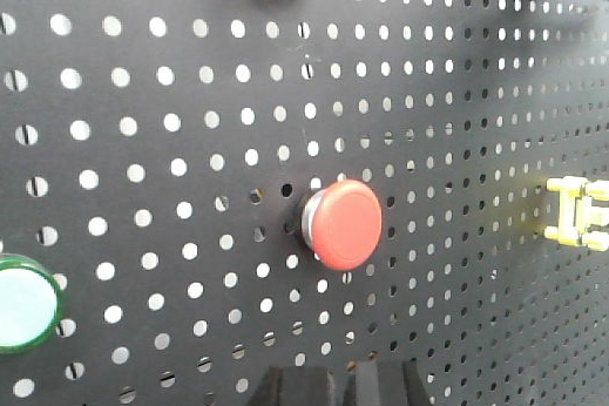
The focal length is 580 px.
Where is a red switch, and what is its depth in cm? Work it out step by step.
Location: (342, 217)
Endpoints: (326, 189), (362, 262)
Size in the image = √((362 - 326)² + (262 - 189)²) = 81 px
Physical size ≈ 3.6 cm
Depth = focal length × physical size / size in the image = 580 × 3.6 / 81 = 25.8 cm
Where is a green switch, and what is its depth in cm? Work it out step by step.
Location: (18, 292)
Endpoints: (19, 256), (19, 351)
Size in the image = 351 - 256 = 95 px
Physical size ≈ 2.9 cm
Depth = focal length × physical size / size in the image = 580 × 2.9 / 95 = 17.7 cm
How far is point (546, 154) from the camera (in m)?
0.38
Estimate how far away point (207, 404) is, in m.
0.24
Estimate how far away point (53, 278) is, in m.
0.18
